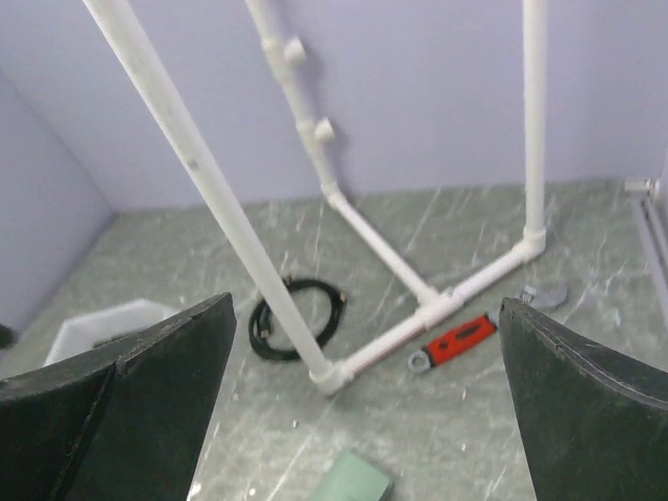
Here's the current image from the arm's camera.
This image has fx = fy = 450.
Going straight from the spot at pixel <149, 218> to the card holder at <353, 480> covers 795 mm.
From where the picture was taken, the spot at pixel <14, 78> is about 950 mm away.
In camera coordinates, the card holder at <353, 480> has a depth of 543 mm.
